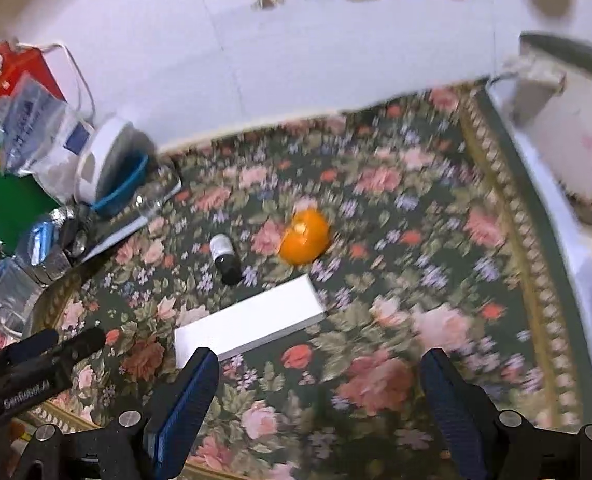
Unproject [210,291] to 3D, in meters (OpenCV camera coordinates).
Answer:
(-0.101, 0.059, 0.362)

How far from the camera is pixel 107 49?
456mm

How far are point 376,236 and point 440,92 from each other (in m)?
0.284

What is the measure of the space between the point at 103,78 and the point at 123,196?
263 millimetres

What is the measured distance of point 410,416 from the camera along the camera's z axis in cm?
21.2

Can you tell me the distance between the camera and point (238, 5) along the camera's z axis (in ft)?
1.298

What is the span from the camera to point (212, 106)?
1.784 ft

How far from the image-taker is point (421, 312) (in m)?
0.273

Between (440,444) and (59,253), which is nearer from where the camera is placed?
(440,444)

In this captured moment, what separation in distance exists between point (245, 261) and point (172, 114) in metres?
0.379

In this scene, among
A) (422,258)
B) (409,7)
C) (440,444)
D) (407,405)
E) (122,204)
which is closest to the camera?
(440,444)

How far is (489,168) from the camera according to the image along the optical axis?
344 mm

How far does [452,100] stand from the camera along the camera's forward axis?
43.1 cm

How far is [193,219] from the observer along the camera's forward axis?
1.553 ft

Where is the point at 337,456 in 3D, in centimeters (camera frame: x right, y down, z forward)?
(3.0, 16.8, 20.5)

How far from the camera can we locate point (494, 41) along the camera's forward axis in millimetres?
350

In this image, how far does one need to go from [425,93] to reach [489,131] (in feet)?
0.459

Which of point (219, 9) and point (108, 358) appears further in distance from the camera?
point (219, 9)

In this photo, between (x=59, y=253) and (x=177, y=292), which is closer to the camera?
(x=177, y=292)

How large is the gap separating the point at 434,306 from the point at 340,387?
11.6cm

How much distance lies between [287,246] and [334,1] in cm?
36.8

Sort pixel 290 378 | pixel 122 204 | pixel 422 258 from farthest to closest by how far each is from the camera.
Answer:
pixel 122 204, pixel 422 258, pixel 290 378

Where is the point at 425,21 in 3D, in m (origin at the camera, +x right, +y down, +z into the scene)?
(0.182, -0.332, 0.364)
